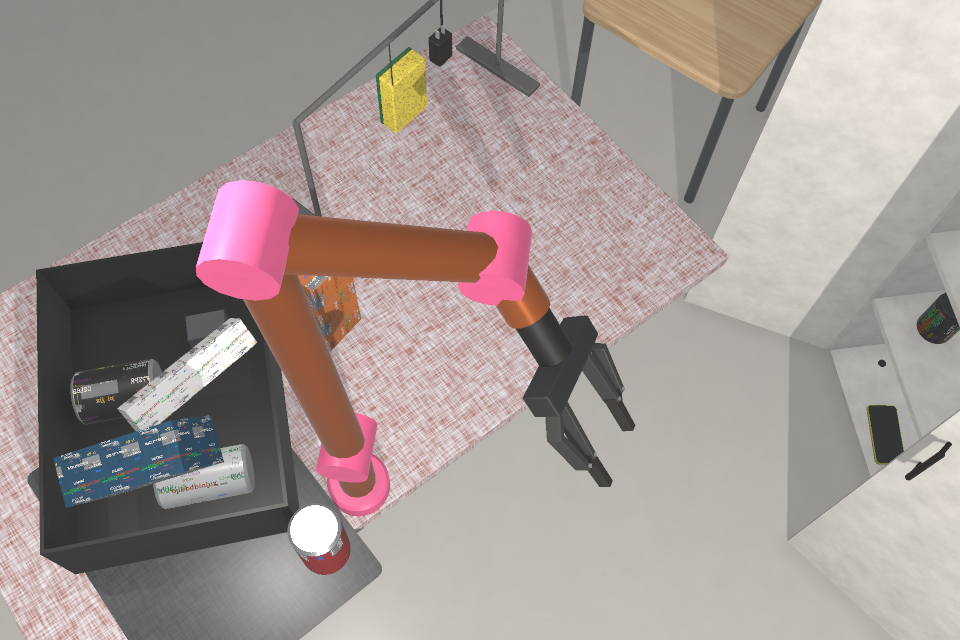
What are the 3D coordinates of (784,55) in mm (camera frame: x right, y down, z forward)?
(783, -680, 2501)

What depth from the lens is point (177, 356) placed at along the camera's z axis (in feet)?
4.65

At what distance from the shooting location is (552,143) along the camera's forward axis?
160.0 cm

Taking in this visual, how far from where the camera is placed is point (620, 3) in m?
2.26

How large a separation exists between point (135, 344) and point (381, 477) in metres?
0.43

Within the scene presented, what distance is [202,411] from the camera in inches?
54.42

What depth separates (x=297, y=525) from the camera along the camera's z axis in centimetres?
119.5

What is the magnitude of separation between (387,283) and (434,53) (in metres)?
0.35

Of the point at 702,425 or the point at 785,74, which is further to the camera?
the point at 785,74

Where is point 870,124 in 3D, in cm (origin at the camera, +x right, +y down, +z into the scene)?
(68.2, -34.1, 169.8)

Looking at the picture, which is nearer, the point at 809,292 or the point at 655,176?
the point at 809,292

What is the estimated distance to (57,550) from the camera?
3.864 ft

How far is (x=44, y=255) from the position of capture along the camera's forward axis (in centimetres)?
246.6

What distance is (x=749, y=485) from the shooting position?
224.0 centimetres

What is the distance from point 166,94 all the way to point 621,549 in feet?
5.65

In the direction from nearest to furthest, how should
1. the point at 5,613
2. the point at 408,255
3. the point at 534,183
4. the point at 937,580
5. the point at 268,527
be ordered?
the point at 408,255 < the point at 268,527 < the point at 534,183 < the point at 937,580 < the point at 5,613

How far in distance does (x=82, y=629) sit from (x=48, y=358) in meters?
0.36
